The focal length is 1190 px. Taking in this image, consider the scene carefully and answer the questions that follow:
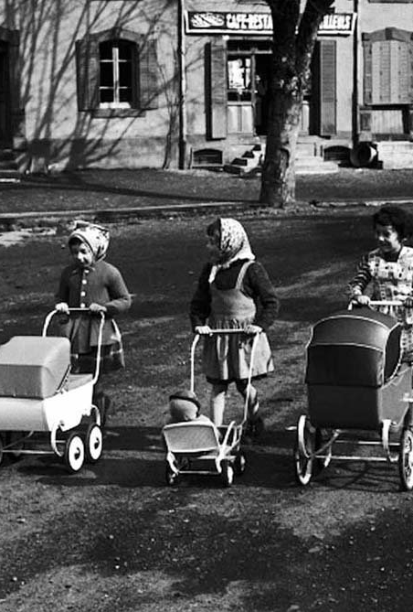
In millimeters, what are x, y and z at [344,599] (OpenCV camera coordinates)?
(678, 1443, 5957)

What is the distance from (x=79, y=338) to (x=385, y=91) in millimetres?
23632

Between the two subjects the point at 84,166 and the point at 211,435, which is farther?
the point at 84,166

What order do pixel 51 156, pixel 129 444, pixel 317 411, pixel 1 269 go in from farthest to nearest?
pixel 51 156, pixel 1 269, pixel 129 444, pixel 317 411

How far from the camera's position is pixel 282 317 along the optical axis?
1283 centimetres

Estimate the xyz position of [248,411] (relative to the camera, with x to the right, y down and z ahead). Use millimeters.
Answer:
(292, 719, 8226)

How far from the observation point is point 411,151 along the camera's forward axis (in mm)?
29929

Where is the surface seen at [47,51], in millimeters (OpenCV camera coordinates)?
(-3741, -5953, 27740)

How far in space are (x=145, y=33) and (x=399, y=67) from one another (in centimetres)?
691

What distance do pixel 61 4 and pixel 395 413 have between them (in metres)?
22.2

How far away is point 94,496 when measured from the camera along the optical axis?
7533mm

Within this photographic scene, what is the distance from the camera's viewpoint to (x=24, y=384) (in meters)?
7.68

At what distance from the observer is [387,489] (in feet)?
24.8

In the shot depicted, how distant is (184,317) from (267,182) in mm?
9827

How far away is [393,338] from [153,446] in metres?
2.09

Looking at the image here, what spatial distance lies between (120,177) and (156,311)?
46.7 feet

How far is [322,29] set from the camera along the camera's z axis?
97.5 feet

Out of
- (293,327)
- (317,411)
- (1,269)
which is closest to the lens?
(317,411)

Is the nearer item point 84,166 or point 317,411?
point 317,411

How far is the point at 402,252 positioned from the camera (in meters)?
8.16

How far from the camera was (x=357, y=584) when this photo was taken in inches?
242

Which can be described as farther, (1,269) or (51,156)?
(51,156)

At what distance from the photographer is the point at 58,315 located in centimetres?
1056
